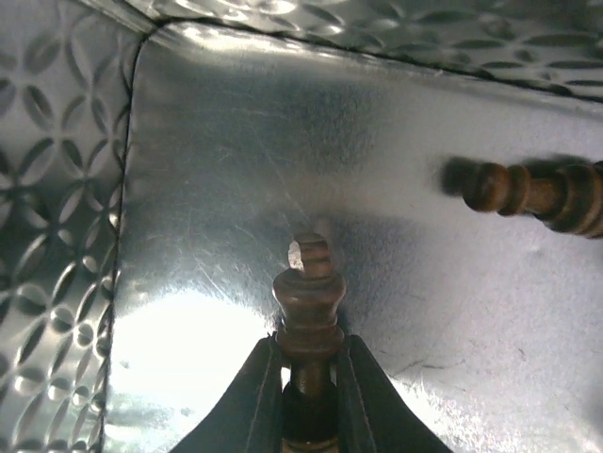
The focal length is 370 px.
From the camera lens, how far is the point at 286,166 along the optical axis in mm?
90

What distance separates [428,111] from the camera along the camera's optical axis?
8.5 centimetres

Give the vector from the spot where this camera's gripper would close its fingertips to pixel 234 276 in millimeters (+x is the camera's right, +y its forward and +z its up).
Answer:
(-19, 2, 20)

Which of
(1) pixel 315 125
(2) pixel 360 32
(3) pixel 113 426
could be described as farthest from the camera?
(3) pixel 113 426

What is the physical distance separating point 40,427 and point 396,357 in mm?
85

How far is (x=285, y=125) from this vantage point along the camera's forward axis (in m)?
0.09

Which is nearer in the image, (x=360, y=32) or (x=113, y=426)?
(x=360, y=32)

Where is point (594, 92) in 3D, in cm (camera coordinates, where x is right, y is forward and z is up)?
(6.0, 7.4, 2.7)

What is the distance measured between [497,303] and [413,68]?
0.06 metres

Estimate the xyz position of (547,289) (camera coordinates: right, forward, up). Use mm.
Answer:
(64, 93, -16)

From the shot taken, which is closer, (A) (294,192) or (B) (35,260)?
(B) (35,260)

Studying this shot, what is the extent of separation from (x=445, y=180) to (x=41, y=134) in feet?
0.27

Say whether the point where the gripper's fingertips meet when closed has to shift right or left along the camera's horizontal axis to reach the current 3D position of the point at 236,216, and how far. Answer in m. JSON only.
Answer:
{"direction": "left", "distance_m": 0.018}

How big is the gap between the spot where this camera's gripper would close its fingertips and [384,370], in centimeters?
2.3

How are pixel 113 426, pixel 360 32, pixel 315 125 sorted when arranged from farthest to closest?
pixel 113 426, pixel 315 125, pixel 360 32

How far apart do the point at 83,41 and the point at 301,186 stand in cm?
5.2

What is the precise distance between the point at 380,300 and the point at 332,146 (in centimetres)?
4.2

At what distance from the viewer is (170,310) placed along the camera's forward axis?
10.0cm

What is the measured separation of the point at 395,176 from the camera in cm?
9.0

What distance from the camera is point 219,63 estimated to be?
0.09 meters

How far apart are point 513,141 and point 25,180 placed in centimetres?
10.0

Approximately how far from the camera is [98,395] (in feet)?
0.34

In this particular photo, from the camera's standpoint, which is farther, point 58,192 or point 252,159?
point 252,159

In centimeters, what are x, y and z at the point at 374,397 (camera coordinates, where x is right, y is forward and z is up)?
(1.3, 6.1, -2.8)

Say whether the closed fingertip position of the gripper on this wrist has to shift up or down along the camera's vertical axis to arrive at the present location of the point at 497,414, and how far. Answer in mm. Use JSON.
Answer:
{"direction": "down", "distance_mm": 19}

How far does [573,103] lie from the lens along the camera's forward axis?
80 mm

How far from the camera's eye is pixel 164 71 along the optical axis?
0.286ft
